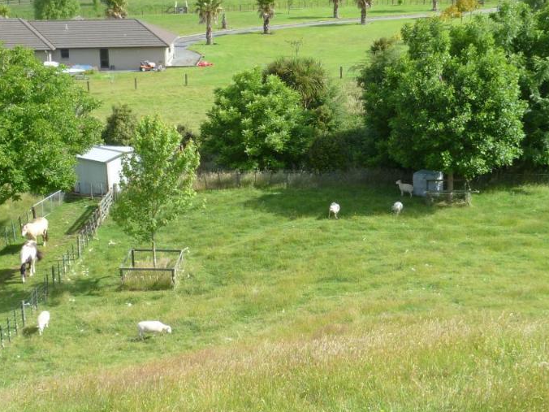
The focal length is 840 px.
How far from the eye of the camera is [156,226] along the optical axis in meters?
32.0

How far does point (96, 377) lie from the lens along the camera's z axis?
17797 mm

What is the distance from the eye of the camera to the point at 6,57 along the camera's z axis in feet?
123

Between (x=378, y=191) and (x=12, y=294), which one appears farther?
(x=378, y=191)

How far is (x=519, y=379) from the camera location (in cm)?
1161

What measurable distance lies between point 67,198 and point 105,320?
16.2 metres

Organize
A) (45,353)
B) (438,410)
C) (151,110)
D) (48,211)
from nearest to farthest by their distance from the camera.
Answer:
(438,410), (45,353), (48,211), (151,110)

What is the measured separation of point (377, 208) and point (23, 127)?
16270 millimetres

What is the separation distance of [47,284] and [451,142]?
18834mm

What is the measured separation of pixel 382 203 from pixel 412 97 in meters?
5.25

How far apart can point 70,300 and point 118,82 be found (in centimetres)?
4074

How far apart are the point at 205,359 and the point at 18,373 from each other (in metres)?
7.31

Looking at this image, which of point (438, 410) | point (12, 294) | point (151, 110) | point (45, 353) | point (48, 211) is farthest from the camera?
point (151, 110)

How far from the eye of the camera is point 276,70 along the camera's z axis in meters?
48.3

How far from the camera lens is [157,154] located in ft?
104

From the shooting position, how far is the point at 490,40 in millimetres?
40465

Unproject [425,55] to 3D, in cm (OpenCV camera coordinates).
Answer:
(735, -729, 4035)

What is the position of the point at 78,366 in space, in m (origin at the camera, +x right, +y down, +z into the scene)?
(-5.47, 4.48, 23.63)

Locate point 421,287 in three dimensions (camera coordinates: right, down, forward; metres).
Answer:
(4.99, 2.74, 28.53)

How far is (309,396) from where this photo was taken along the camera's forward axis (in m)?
13.0

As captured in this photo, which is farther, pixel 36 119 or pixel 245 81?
pixel 245 81

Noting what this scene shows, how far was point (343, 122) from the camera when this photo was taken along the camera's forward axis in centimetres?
4527

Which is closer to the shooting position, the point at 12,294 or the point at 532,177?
the point at 12,294
